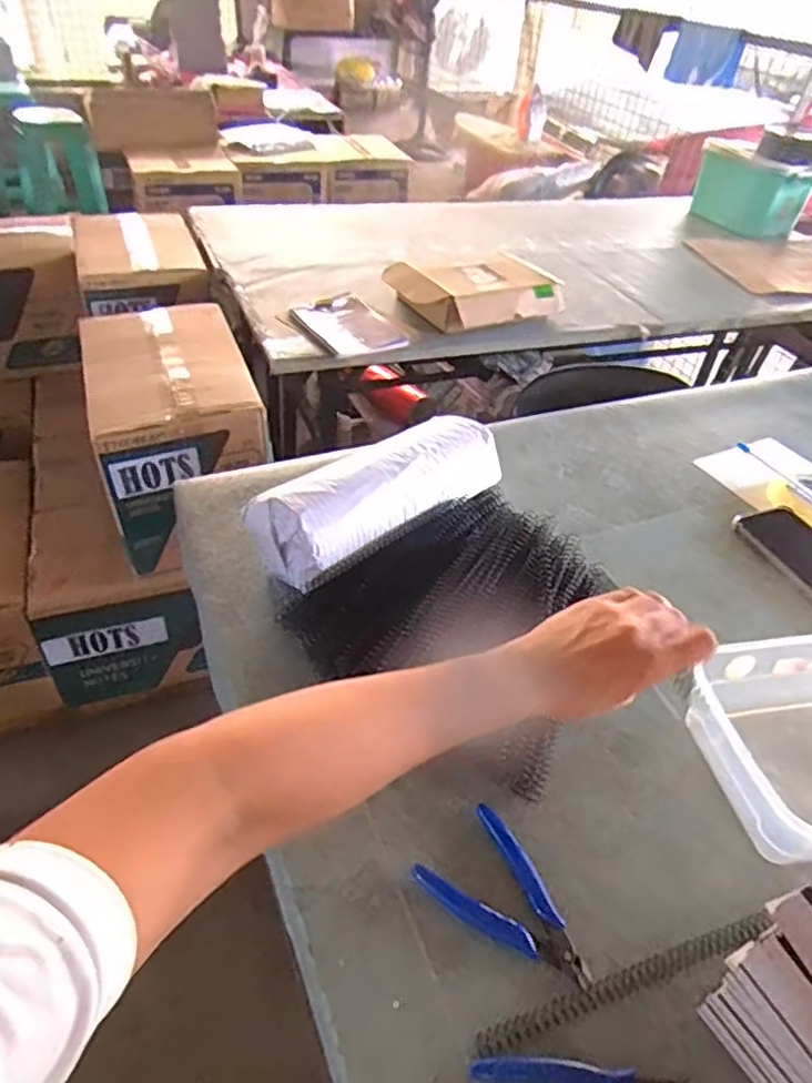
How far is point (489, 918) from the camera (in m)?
0.442
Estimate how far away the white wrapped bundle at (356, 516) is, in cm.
67.5
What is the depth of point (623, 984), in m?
0.407
